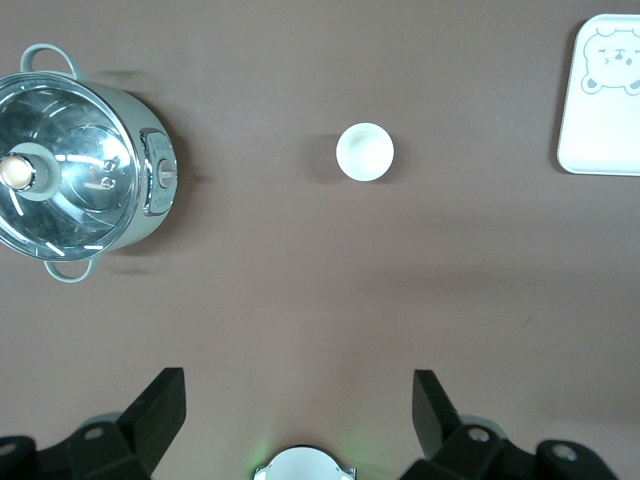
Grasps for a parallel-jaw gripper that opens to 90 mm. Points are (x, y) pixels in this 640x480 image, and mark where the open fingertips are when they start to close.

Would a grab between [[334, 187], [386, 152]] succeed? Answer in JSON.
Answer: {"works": false, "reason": "finger_hits_object"}

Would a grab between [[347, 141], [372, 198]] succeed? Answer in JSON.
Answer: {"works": false, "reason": "finger_hits_object"}

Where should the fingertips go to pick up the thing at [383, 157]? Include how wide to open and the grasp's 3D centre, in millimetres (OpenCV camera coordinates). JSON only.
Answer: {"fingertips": [[349, 124], [377, 181]], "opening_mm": 90, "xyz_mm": [58, -131, 557]}

